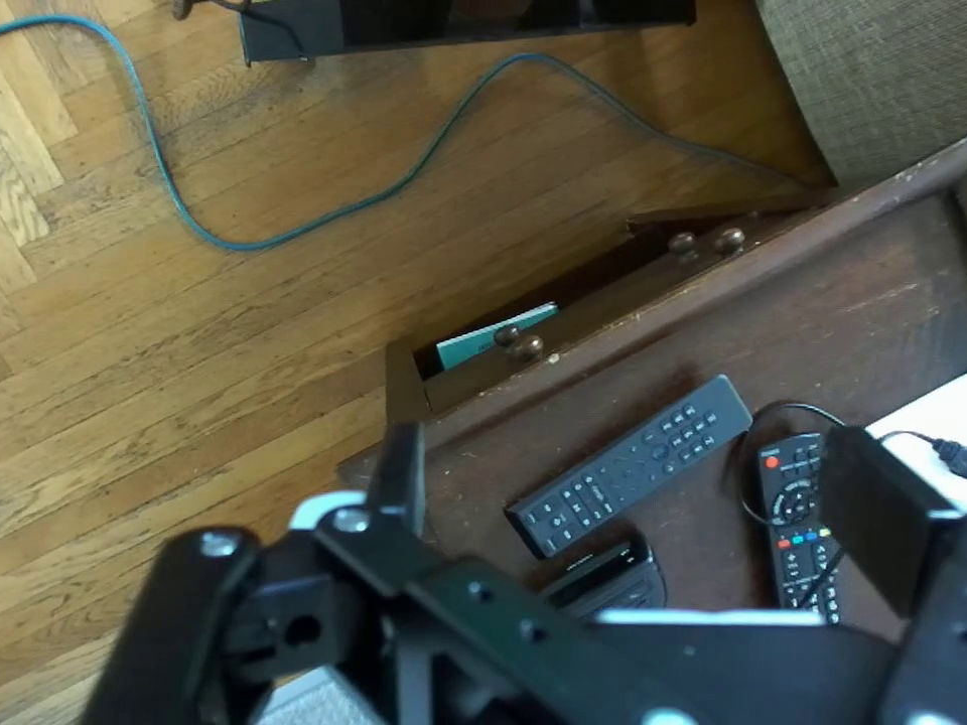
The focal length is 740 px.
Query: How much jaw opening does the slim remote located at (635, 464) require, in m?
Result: The slim remote located at (635, 464) has a width of 0.045 meters.
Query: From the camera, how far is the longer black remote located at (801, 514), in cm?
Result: Looking through the camera, the longer black remote located at (801, 514) is about 53.2 centimeters away.
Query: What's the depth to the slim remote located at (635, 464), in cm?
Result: The range from the camera to the slim remote located at (635, 464) is 51.3 centimeters.
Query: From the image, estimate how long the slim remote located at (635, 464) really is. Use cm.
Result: Measured along its longest side, the slim remote located at (635, 464) is about 17.9 centimeters.
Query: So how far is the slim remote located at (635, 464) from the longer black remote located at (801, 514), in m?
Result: The segment joining the slim remote located at (635, 464) and the longer black remote located at (801, 514) has a length of 0.131 meters.
